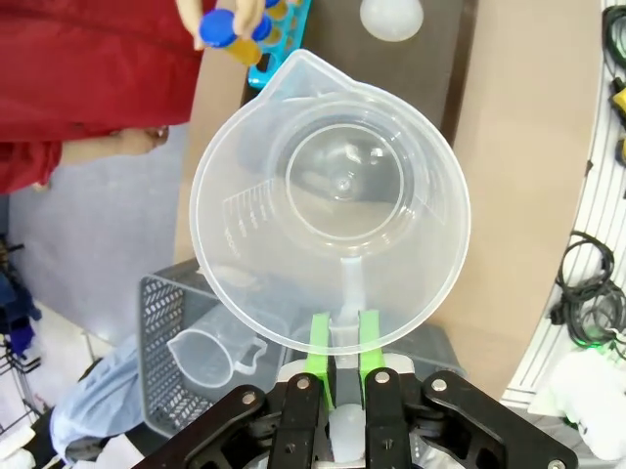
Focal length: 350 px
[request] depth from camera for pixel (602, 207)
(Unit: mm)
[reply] roughly 524 mm
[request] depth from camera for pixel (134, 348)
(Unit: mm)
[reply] roughly 1432 mm
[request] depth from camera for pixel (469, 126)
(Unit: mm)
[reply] roughly 433 mm
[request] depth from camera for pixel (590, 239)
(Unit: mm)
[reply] roughly 533 mm
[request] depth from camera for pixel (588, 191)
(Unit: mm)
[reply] roughly 525 mm
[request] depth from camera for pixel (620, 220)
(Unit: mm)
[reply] roughly 517 mm
